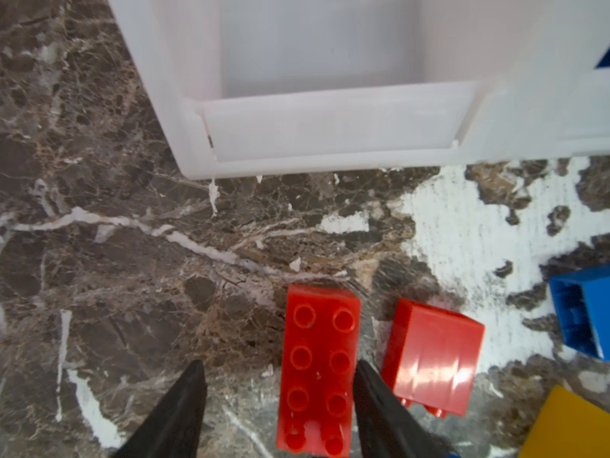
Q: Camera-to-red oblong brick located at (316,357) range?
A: 11.0 centimetres
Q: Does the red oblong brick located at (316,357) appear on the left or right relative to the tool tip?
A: Right
